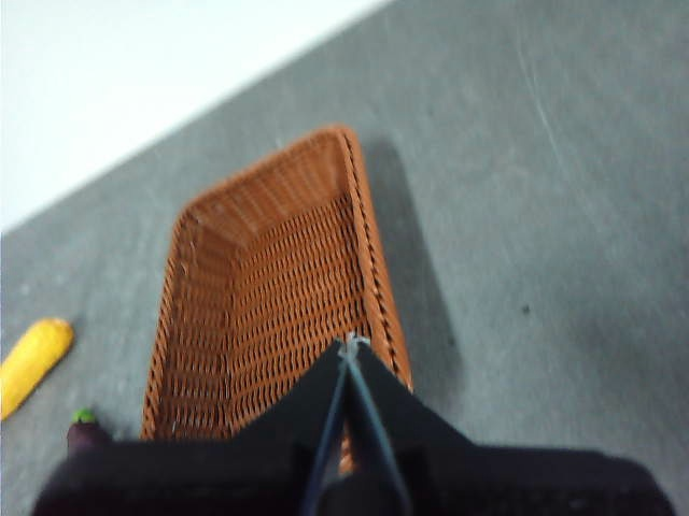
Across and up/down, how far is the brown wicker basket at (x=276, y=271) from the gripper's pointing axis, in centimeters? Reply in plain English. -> The in-plane displacement from the gripper axis to the brown wicker basket at (x=276, y=271) amounts to 6.7 centimeters to the left and 9.5 centimeters down.
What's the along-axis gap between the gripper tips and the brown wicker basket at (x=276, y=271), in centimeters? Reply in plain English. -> The along-axis distance from the fingertips to the brown wicker basket at (x=276, y=271) works out to 27.9 centimeters.
